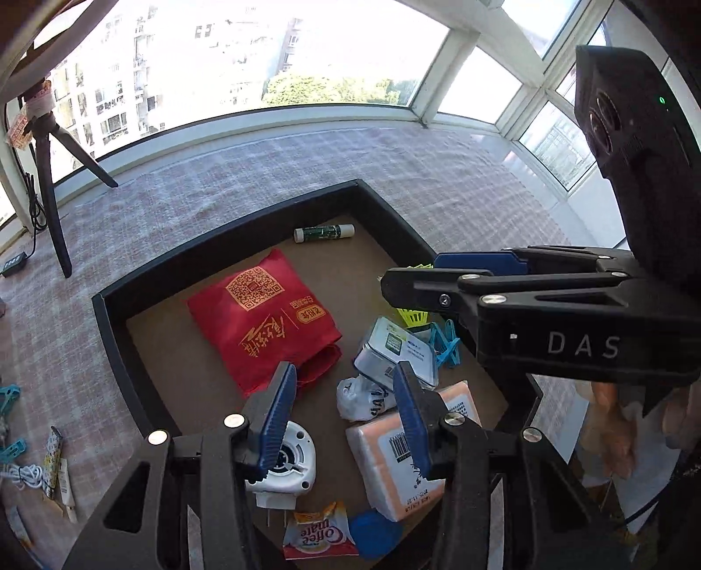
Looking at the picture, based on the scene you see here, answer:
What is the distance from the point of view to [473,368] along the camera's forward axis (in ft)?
0.913

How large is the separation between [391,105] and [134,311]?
687 mm

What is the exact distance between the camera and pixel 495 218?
0.465m

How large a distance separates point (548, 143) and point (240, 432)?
1.470m

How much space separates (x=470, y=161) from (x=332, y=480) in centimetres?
71.4

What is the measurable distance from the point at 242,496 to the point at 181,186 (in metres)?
0.357

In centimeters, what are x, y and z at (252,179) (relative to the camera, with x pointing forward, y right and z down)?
(32.0, -12.5, -15.7)

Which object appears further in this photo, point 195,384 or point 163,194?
point 163,194

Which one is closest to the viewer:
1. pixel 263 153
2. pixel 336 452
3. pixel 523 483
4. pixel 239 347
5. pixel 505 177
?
pixel 523 483

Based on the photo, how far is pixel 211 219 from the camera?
27.2 cm

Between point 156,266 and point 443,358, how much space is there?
0.283 metres

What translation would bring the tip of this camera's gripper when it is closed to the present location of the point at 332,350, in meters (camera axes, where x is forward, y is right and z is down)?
(0.089, -0.011, 0.010)

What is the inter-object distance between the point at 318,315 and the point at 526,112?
4.330 feet

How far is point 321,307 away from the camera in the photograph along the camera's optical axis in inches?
9.17

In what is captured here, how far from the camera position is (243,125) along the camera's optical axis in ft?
1.168

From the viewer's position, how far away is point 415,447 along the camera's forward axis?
75 mm

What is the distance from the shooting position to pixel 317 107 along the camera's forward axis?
436mm

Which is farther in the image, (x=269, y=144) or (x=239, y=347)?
(x=269, y=144)

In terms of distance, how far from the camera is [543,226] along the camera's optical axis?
558 mm

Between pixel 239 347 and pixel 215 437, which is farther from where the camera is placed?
pixel 239 347

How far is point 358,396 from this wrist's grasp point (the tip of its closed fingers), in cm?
8.0

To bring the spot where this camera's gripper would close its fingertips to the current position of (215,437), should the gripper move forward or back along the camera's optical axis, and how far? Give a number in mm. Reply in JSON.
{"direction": "back", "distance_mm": 65}

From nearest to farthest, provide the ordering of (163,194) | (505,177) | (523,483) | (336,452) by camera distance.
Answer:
(523,483) → (336,452) → (163,194) → (505,177)

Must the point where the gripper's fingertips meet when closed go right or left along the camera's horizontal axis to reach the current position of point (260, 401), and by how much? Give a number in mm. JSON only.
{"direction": "left", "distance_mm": 30}

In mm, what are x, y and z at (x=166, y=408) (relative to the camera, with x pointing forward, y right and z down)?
(172, -148, 92)

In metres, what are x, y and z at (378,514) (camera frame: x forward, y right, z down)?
(0.165, 0.026, 0.177)

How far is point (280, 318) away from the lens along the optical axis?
19.7 centimetres
